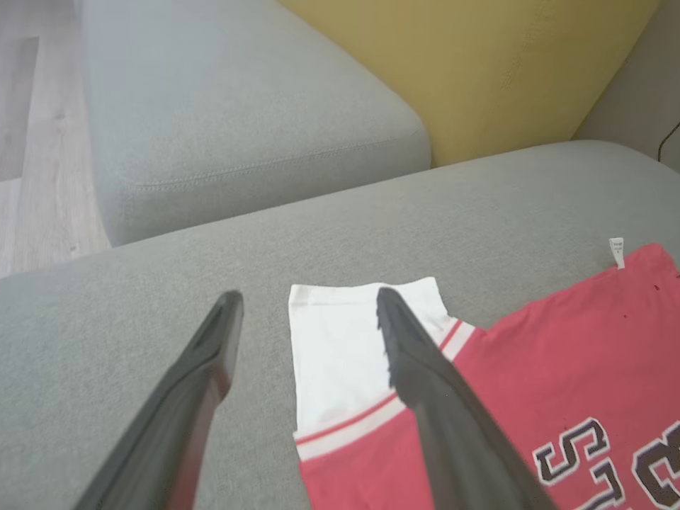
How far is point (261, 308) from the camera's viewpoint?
0.29 meters

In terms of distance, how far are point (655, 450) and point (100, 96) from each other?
82.5 cm

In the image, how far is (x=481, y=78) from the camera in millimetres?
591

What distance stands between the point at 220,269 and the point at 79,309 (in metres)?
0.12

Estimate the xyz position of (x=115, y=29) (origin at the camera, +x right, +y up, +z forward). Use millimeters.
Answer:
(-494, 501, 725)

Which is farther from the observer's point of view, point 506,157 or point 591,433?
point 506,157

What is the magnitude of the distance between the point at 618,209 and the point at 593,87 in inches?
13.04

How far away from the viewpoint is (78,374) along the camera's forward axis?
231 millimetres

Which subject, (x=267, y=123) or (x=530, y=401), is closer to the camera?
(x=530, y=401)

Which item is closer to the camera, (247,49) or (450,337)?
(450,337)

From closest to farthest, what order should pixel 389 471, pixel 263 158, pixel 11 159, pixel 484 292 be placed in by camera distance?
pixel 389 471 < pixel 484 292 < pixel 263 158 < pixel 11 159

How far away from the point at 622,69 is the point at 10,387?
0.99m

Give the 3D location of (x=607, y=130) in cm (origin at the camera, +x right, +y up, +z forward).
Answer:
(52.6, 24.5, 72.6)

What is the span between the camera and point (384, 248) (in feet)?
1.16

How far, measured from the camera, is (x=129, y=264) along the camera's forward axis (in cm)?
31.2

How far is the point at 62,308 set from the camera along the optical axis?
269 millimetres

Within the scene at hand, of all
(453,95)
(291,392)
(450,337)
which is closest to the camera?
(291,392)

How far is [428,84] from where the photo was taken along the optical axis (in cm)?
68.1

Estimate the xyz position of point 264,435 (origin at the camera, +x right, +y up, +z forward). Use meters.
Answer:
(-0.050, -0.121, 0.221)

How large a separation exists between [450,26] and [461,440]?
705 mm

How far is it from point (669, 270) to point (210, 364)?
48.3 cm

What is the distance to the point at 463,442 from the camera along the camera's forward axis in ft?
0.20

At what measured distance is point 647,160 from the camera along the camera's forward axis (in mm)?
609
